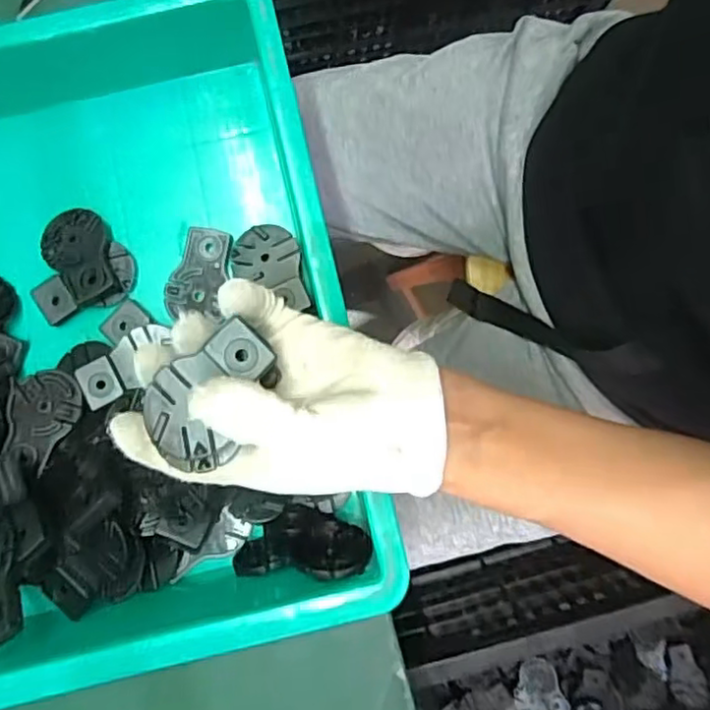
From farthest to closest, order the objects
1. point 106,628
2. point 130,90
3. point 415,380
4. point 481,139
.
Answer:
point 481,139 > point 130,90 > point 106,628 > point 415,380

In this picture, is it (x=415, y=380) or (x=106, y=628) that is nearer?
(x=415, y=380)

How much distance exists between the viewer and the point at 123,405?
370 millimetres

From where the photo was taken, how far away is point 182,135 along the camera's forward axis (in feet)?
1.333

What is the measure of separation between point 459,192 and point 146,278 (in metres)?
0.269

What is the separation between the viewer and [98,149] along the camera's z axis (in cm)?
40.5

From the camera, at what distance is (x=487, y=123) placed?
0.503 meters

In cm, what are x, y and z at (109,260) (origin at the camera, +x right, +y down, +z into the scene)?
(-15.4, -6.2, 39.0)

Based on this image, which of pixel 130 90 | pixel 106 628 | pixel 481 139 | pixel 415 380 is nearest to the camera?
pixel 415 380

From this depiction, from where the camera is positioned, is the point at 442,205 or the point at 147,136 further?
the point at 442,205

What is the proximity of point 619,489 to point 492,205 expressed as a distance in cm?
29.1

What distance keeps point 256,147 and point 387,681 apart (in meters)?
0.331

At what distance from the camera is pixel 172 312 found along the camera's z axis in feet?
1.290

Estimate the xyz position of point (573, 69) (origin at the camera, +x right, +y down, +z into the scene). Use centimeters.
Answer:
(17.2, -22.9, 48.6)

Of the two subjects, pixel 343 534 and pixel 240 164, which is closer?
pixel 343 534

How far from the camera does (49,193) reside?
1.329 ft

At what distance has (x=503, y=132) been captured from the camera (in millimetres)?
489

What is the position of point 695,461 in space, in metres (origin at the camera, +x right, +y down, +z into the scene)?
(0.162, 0.046, 0.331)

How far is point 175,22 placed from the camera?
1.114 feet

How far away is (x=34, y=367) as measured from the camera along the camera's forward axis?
397 mm

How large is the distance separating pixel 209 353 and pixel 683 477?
227 mm

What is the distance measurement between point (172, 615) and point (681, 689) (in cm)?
70.7

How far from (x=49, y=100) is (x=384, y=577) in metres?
0.349
